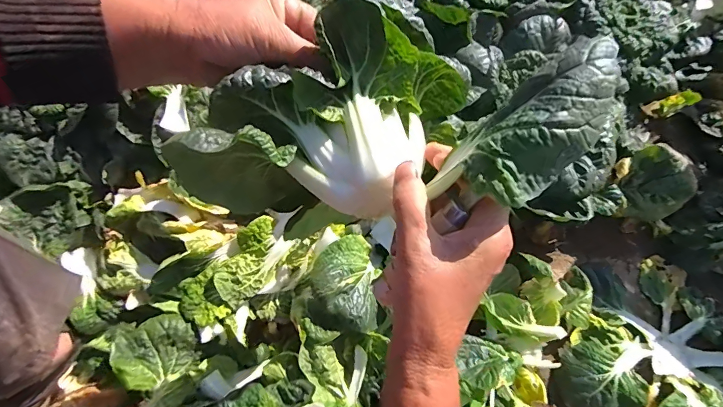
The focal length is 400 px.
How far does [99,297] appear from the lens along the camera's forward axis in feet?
1.933

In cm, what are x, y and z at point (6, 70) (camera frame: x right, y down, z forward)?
(-21.1, -7.9, 23.6)

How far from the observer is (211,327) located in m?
0.576

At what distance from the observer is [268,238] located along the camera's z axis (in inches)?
24.83

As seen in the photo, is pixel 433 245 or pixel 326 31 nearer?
pixel 433 245

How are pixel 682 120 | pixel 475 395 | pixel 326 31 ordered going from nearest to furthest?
1. pixel 326 31
2. pixel 475 395
3. pixel 682 120

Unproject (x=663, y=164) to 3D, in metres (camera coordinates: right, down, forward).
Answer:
(0.450, -0.057, 0.592)

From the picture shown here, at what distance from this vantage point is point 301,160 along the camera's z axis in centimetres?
27.8

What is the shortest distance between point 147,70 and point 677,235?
2.513 feet

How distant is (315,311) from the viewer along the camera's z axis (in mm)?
553

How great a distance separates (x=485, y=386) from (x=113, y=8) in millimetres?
562

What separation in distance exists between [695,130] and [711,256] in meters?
0.231

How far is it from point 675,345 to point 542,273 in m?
0.221

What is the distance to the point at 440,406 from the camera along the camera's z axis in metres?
0.231

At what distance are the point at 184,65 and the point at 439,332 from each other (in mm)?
243

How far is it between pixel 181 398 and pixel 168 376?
0.047 m

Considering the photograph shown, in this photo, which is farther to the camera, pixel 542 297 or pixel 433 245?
pixel 542 297

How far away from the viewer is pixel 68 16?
0.234 meters

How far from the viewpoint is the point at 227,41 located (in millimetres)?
266

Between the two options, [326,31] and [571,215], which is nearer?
[326,31]

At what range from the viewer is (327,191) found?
0.275 meters

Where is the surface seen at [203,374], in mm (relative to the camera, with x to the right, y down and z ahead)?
(-221, 239, 557)

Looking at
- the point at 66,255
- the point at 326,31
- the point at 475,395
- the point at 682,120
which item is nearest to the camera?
the point at 326,31
